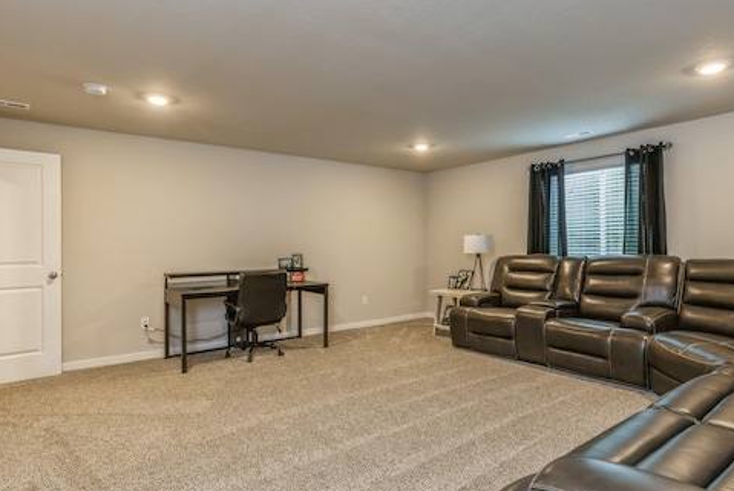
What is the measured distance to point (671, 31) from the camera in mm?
2403

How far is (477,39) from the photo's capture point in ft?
8.22

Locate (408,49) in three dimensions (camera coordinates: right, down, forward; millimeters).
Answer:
(244, -1132, 2647)

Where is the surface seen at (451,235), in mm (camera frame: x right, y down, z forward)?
(1263, -146, 6730)

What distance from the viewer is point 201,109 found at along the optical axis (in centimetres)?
384

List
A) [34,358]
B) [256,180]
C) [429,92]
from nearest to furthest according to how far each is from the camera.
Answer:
1. [429,92]
2. [34,358]
3. [256,180]

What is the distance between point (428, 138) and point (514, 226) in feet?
6.12

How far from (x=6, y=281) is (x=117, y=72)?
7.35 ft

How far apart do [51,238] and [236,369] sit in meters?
2.01

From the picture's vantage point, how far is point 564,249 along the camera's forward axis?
5270mm

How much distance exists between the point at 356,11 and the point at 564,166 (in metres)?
3.84

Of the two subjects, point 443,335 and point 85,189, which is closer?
point 85,189

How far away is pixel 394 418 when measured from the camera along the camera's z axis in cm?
302

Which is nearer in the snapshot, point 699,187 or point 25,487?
point 25,487

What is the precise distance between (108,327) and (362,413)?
2.92m

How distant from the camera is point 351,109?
3823 millimetres

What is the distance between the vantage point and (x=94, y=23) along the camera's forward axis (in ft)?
7.81

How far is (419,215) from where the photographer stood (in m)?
7.07

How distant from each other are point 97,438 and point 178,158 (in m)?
3.04

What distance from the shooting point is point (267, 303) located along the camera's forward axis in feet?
15.1

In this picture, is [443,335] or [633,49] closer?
[633,49]

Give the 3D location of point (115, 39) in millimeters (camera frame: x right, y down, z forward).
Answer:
(-1365, -1122, 2553)

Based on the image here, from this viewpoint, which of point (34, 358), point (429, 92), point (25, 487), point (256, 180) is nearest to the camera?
point (25, 487)
